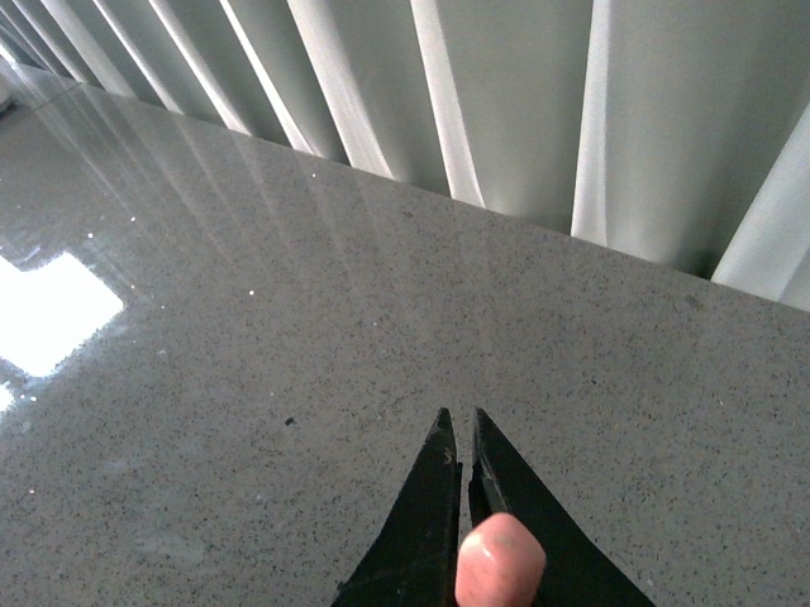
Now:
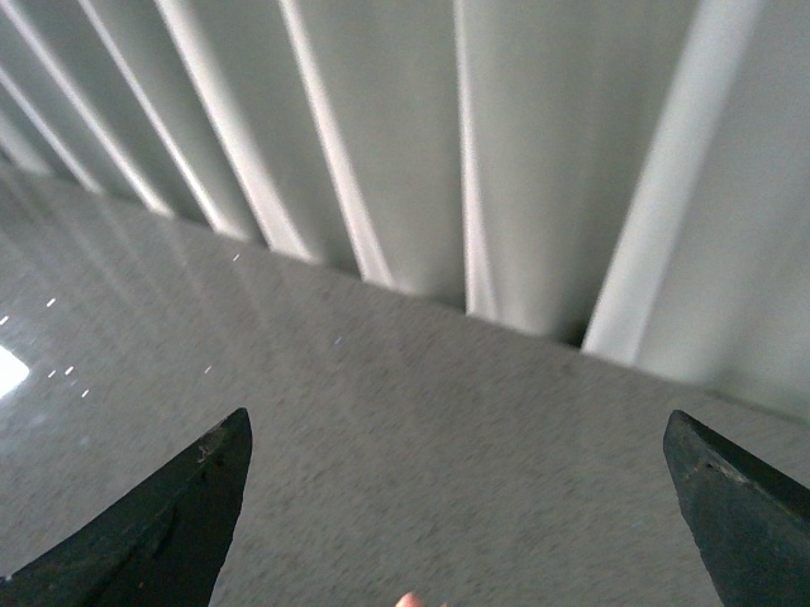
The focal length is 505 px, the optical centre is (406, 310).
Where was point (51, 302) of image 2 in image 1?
[131, 221]
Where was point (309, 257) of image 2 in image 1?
[392, 173]
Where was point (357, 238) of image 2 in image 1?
[447, 146]
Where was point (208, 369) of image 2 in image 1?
[282, 287]
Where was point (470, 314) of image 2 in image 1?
[575, 234]
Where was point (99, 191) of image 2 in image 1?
[179, 111]
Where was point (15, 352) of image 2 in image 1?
[101, 264]
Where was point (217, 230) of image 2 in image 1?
[294, 148]
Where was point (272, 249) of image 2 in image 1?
[353, 165]
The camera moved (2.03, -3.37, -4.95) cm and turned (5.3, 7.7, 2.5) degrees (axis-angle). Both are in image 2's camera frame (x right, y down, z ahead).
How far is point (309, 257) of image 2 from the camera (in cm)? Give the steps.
Match in image 1: (392, 173)
Lens distortion: small
Corrected for the turn = (392, 173) rotated by (-5.3, -7.7, -2.5) degrees = (319, 223)
Parallax in y = 223 − 257 = -34 px
Pixels from centre = 223 − 310 = -87 px
Depth = (focal length × move down − pixels from centre × move ahead) ÷ parallax = (505 × (-3.37) − (-87) × (-4.95)) ÷ (-34) = (-1701.85 − 430.65) ÷ (-34) = -2132.5 ÷ (-34) = 62.7 cm
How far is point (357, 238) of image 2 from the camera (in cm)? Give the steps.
Match in image 1: (447, 146)
Lens distortion: small
Corrected for the turn = (447, 146) rotated by (-5.3, -7.7, -2.5) degrees = (373, 196)
Parallax in y = 196 − 238 = -42 px
Pixels from centre = 196 − 310 = -114 px
Depth = (focal length × move down − pixels from centre × move ahead) ÷ parallax = (505 × (-3.37) − (-114) × (-4.95)) ÷ (-42) = (-1701.85 − 564.3) ÷ (-42) = -2266.15 ÷ (-42) = 54.0 cm
